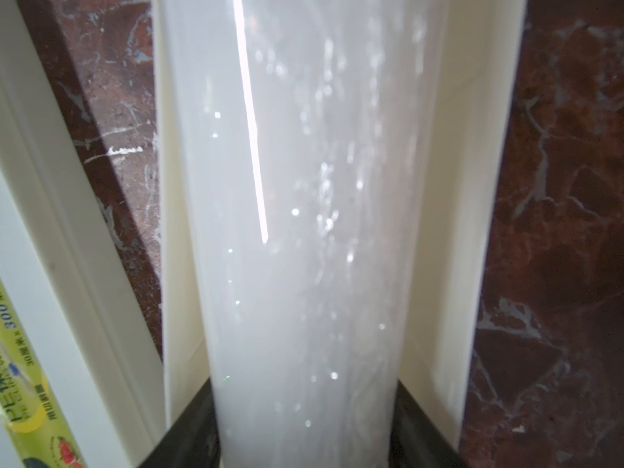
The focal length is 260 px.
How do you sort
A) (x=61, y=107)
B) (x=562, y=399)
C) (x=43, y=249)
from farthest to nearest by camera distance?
(x=562, y=399)
(x=61, y=107)
(x=43, y=249)

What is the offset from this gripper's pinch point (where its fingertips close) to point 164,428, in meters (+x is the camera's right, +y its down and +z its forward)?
(-0.074, 0.044, 0.039)

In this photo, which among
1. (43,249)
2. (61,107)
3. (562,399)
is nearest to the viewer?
(43,249)

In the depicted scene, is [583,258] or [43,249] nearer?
[43,249]

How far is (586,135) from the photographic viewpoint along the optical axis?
12.7cm

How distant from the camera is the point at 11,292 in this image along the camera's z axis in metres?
0.106

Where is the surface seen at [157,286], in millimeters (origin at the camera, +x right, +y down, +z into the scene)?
(-84, 27, 139)

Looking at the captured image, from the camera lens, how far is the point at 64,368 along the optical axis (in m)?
0.111

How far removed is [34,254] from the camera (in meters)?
0.103

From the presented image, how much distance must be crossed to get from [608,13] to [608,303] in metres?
0.125

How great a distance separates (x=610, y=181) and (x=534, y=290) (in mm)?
58

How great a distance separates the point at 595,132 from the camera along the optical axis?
12.7 centimetres

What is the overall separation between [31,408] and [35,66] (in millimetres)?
151

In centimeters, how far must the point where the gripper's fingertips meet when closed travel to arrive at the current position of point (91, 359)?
9.7

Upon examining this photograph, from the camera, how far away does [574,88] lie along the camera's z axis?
0.124 m

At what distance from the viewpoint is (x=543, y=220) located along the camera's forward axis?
0.133m

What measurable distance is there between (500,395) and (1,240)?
248 millimetres

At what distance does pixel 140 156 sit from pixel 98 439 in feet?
0.411

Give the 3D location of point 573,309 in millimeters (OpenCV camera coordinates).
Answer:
(133, 36, 140)

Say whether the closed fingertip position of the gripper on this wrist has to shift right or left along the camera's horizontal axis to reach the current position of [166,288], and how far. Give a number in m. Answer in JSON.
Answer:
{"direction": "left", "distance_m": 0.075}

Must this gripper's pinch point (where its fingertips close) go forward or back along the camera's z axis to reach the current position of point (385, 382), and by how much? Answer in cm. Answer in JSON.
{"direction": "back", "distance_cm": 2.3}

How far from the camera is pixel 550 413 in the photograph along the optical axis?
14.8cm

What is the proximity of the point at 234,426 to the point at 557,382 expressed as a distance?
0.564 feet

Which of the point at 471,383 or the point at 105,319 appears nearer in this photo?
the point at 105,319

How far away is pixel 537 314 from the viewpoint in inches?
5.51

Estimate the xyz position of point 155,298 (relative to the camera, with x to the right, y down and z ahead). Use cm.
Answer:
(-8.6, 3.3, 14.0)
